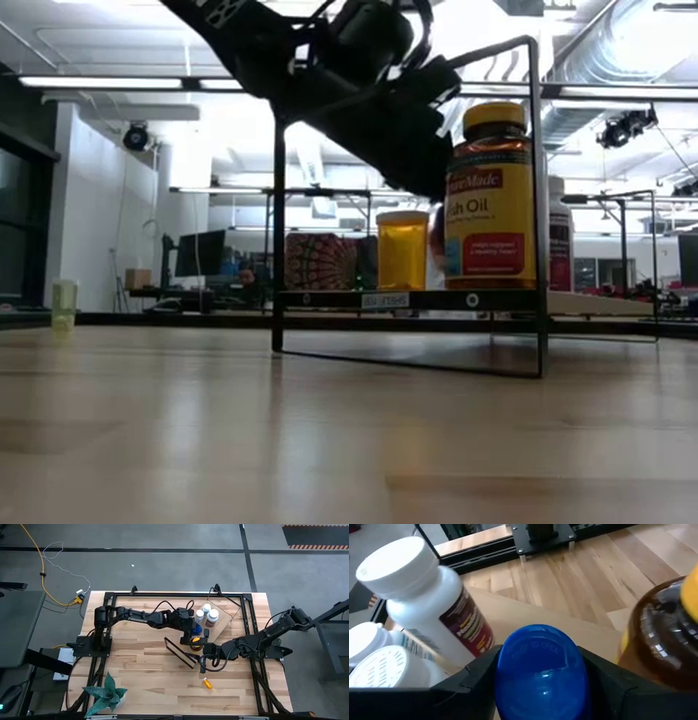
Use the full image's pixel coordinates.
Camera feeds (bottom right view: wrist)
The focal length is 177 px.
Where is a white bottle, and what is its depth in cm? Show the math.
Pixel: (425, 600)
Opposite edges: (401, 626), (458, 575)
Apparent size = sqrt((458 - 401)^2 + (626 - 575)^2) = 76 px
Actual size ≈ 6.3 cm
Distance = focal length * actual size / apparent size = 177 * 6.3 / 76 = 14.7 cm
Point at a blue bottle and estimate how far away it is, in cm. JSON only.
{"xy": [540, 671], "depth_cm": 8.1}
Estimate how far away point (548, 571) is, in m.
0.35
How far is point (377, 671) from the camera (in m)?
0.11
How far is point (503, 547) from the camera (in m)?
0.41
